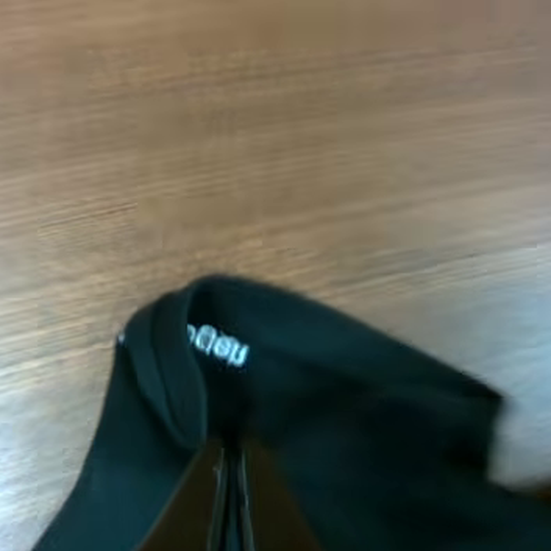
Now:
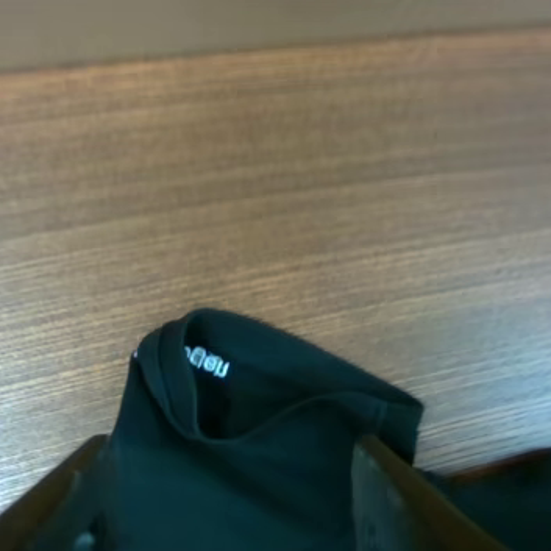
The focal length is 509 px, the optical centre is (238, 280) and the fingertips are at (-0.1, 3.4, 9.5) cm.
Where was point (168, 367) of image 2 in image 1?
[165, 355]
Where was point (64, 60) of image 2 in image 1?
out of view
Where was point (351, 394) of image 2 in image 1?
[412, 386]
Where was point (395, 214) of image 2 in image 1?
[455, 149]
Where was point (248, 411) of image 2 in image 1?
[276, 411]
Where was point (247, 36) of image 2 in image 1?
out of view
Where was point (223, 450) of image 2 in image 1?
[245, 465]
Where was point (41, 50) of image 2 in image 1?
out of view
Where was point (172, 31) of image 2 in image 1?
out of view
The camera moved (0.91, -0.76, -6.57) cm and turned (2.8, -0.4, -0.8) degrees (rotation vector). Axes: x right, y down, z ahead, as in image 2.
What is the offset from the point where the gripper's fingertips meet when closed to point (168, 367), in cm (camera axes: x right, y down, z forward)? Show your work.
Match in image 1: (165, 355)
Lens distortion: small, but the shift is too small to rely on once the turn is undone
Depth by eye ≈ 24.1 cm
Right of the camera = (x - centre x) × depth / focal length = (168 - 238) × 24.1 / 509 = -3.3 cm
Down from the camera = (y - centre y) × depth / focal length = (367 - 280) × 24.1 / 509 = 4.1 cm
From the fingertips = (right, down, depth) - fingertips = (-3.3, 4.1, 24.1) - (-0.1, 3.4, 9.5) = (-3.2, 0.7, 14.6) cm
Is that point where the fingertips would close? no
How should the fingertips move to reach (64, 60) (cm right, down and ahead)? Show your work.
Match in image 1: out of view, so can't triangulate
Depth by eye ≈ 28.2 cm
Right of the camera ≈ -9.7 cm
Down from the camera ≈ -12.4 cm
From the fingertips = (right, down, depth) - fingertips = (-9.7, -12.4, 28.2) - (-0.1, 3.4, 9.5) = (-9.6, -15.8, 18.7) cm
Is that point where the fingertips would close? no
